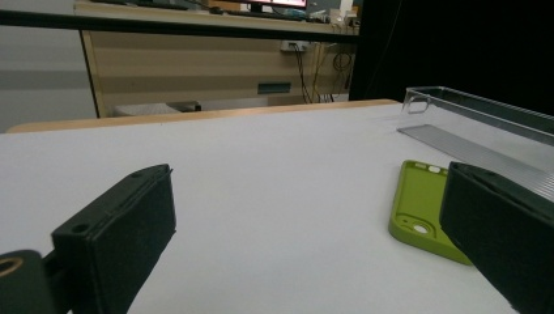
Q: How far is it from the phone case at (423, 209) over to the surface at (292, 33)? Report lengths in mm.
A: It comes to 1110 mm.
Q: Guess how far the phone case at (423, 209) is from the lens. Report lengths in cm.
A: The phone case at (423, 209) sits about 28 cm away.
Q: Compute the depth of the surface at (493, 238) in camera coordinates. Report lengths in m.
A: It's roughly 0.07 m from the lens.
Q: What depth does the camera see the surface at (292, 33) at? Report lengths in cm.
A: It's about 122 cm away.
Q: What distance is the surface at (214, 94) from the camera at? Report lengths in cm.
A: 152 cm.
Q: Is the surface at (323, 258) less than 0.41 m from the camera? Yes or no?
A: Yes
